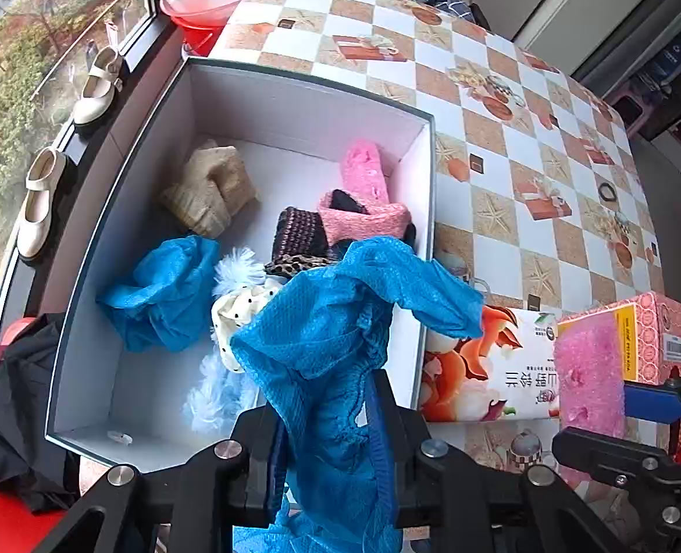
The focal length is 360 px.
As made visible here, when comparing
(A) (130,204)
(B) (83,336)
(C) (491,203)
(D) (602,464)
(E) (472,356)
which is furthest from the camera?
(C) (491,203)

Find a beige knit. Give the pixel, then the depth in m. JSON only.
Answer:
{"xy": [210, 192], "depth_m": 0.245}

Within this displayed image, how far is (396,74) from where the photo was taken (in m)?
0.403

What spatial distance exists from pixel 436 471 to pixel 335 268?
0.211 feet

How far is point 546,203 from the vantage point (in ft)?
1.323

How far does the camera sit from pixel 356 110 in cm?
26.7

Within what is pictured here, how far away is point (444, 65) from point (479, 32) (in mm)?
159

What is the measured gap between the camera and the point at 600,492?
0.296 meters

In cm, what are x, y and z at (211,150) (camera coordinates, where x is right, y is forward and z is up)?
(-9.7, 24.8, 9.7)

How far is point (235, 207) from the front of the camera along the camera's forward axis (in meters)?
0.274

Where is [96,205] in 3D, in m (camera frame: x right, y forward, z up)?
(-0.621, 0.747, 0.189)

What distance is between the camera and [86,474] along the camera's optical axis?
0.656ft

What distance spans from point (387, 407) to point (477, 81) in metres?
0.514

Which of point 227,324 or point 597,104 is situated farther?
point 597,104

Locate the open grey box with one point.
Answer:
(280, 70)

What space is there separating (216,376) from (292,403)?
13.3 centimetres

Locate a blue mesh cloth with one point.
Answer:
(338,337)

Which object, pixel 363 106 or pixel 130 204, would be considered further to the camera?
pixel 363 106

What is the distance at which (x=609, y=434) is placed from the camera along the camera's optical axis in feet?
0.380

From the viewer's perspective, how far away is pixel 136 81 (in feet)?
2.507
